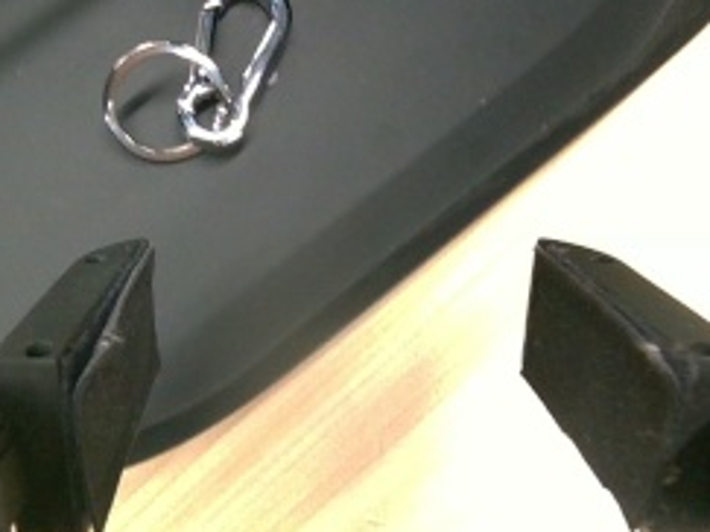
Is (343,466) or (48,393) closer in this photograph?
(48,393)

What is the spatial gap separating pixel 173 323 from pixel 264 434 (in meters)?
0.037

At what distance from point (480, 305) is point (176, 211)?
86mm

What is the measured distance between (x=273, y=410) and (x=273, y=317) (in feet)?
0.079

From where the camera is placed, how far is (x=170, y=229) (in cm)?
15.8

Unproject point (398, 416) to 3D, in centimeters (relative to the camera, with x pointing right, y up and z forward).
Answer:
(1.1, -4.0, 17.2)

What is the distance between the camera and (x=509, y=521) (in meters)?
0.178

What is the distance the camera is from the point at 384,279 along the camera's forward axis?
0.558 feet

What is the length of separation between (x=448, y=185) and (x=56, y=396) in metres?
0.131

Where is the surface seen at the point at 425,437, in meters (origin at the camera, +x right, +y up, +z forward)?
(0.018, -0.045, 0.173)

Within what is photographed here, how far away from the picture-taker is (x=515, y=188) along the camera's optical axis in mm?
180

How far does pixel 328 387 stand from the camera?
0.168 metres

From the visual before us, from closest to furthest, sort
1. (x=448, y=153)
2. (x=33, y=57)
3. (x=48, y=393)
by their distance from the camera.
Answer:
(x=48, y=393), (x=33, y=57), (x=448, y=153)

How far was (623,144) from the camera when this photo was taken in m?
0.194

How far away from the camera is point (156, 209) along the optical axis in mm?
158

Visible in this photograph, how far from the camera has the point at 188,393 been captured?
0.517ft

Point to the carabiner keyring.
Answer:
[203, 71]

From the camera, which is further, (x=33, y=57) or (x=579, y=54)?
(x=579, y=54)
